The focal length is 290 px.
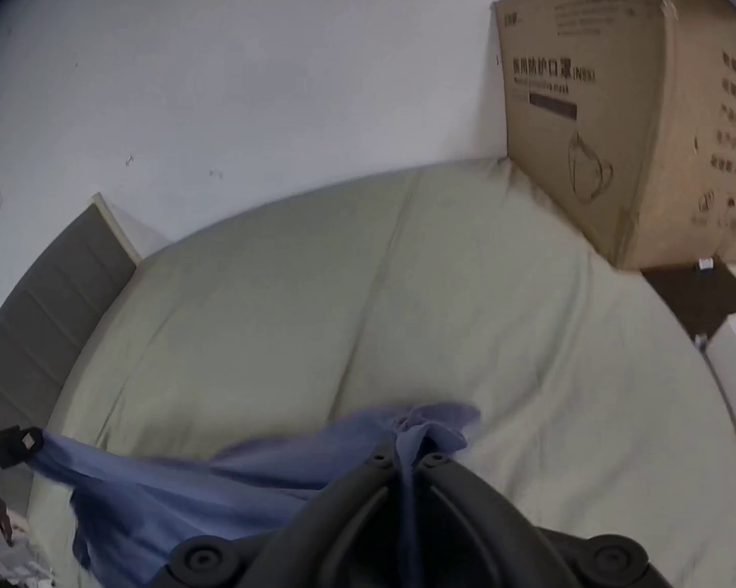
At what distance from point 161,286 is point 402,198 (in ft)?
2.314

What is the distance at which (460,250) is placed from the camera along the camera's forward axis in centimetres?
45.0

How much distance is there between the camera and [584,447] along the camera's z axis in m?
0.189

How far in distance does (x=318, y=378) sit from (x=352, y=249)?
0.270m

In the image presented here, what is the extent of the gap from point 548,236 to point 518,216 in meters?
0.082

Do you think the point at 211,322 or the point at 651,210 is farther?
the point at 211,322

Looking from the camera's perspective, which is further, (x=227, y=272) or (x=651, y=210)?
(x=227, y=272)

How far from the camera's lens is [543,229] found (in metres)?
0.445

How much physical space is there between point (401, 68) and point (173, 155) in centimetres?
77.5

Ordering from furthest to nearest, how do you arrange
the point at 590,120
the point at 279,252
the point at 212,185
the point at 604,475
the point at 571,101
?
the point at 212,185 → the point at 279,252 → the point at 571,101 → the point at 590,120 → the point at 604,475

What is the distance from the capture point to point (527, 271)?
14.85 inches

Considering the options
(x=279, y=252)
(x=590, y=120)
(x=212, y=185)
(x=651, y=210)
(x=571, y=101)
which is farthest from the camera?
(x=212, y=185)

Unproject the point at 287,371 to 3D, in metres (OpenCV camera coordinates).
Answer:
(-0.105, 0.097, 0.356)

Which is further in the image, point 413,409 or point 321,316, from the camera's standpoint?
point 321,316

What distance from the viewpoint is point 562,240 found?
412mm

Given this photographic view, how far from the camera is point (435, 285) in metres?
0.402

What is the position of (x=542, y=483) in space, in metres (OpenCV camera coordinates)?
(0.147, 0.162, 0.182)

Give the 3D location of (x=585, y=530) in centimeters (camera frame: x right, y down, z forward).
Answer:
(17.5, 19.4, 13.5)

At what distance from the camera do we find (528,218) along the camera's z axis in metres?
0.483

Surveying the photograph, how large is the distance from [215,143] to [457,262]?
85.0cm

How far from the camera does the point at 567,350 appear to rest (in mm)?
268

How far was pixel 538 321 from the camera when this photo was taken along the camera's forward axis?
0.310 meters

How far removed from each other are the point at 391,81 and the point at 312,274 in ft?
1.968
